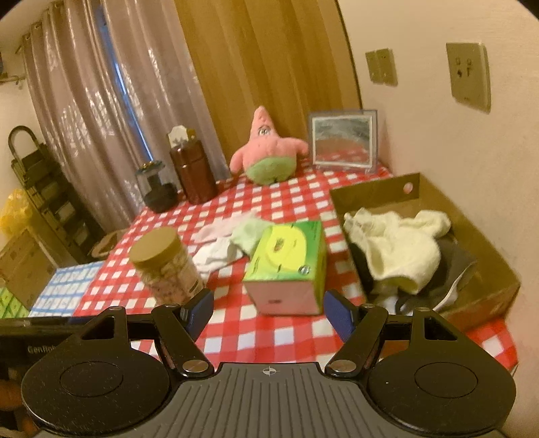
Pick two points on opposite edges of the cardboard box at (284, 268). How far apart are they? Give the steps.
Real size: about 13.8 cm
Endpoints: (284, 224), (284, 314)
Size in pixels = 314 - 224 = 90 px
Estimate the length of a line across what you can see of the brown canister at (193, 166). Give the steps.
Real size: about 10.5 cm
Endpoints: (176, 173), (208, 161)
Size in pixels = sqrt((208 - 176)^2 + (173 - 161)^2) = 34 px
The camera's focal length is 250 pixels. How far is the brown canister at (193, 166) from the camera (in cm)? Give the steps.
Depth = focal length * real size / size in pixels = 250 * 10.5 / 34 = 77.2 cm
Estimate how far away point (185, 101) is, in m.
1.470
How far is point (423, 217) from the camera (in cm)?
36.9
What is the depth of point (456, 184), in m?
0.324
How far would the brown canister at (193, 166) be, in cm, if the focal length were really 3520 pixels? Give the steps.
Depth = focal length * real size / size in pixels = 3520 * 10.5 / 34 = 1087.1 cm
